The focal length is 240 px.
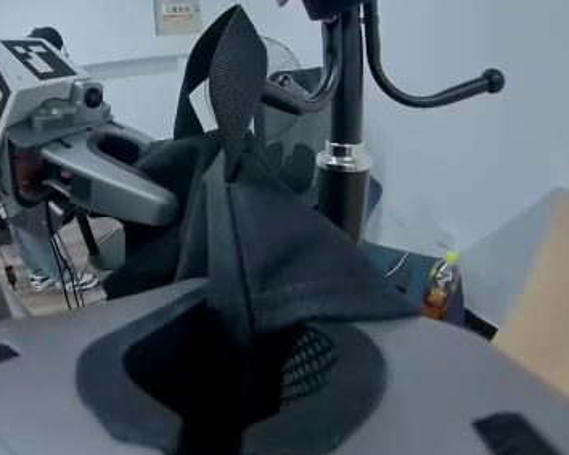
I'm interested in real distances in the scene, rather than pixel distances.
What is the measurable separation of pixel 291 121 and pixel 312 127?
117mm

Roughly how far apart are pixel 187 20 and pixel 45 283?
2.568 m

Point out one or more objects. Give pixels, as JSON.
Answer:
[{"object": "backpack", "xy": [251, 235]}]

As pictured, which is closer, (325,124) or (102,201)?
(102,201)

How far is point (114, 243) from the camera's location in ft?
5.528

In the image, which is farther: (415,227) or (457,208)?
(415,227)

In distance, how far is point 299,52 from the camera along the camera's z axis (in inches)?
57.41

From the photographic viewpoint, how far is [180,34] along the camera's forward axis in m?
1.712

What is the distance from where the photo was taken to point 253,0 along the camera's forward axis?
161.9cm

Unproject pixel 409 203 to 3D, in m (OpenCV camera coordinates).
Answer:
(0.658, -0.102, 1.251)

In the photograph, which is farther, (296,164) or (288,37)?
(288,37)

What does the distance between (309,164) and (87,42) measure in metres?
2.295

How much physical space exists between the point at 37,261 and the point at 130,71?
72.16 inches

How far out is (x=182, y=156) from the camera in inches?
5.39

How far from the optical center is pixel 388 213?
1396mm

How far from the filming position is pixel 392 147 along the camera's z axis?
1210mm

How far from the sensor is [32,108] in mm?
96

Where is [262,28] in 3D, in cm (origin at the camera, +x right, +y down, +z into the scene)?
(-13.6, -173.1, 166.0)
